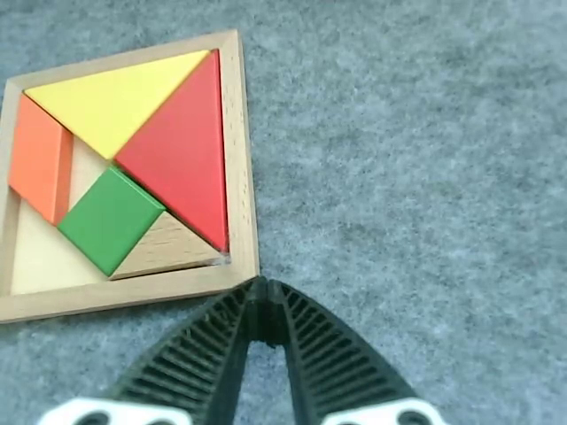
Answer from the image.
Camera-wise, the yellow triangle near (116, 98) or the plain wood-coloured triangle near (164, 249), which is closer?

The plain wood-coloured triangle

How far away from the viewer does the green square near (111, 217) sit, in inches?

Approximately 6 in

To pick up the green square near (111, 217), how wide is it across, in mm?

Approximately 33 mm

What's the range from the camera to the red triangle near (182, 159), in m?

Approximately 0.16 m

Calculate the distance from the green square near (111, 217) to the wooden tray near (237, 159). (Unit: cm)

Approximately 6 cm

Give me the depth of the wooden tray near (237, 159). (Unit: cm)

Approximately 16 cm

